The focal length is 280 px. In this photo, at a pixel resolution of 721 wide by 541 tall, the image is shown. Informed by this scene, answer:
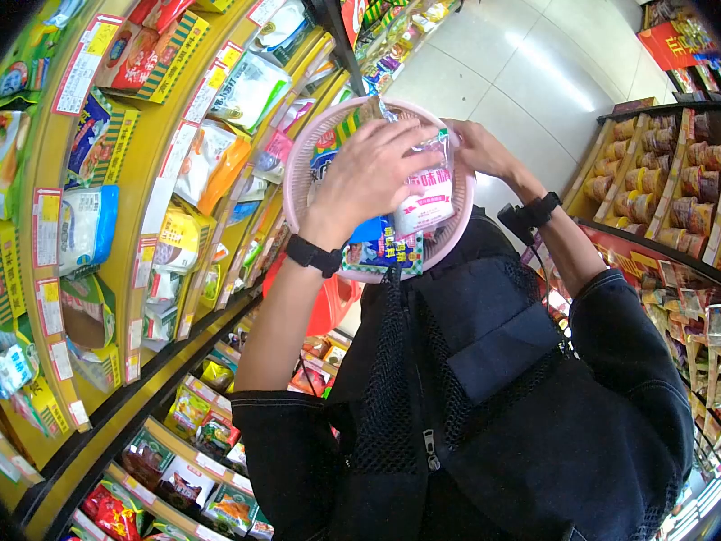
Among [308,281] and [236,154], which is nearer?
[308,281]

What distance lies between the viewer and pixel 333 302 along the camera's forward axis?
1.028m

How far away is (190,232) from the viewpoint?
472 millimetres

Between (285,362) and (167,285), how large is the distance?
1.445ft

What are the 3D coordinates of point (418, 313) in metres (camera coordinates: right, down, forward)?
(0.072, 0.053, 0.340)

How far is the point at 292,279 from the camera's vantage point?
0.947 feet

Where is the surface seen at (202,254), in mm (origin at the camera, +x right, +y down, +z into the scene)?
(-341, -38, 530)

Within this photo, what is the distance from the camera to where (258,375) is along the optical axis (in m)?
0.288

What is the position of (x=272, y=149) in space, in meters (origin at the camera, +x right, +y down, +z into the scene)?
(-0.224, -0.310, 0.635)

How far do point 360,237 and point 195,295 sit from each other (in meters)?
0.473

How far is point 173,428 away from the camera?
65.1 cm

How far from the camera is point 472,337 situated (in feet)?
0.926

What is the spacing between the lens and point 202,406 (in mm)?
696

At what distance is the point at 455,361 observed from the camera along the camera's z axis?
0.869 ft

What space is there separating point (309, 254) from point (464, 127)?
0.923 ft

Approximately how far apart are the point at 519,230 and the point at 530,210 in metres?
0.047

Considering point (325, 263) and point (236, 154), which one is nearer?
point (325, 263)

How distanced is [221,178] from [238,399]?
14.09 inches

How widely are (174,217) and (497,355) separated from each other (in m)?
0.568

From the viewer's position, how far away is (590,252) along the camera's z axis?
0.282 m
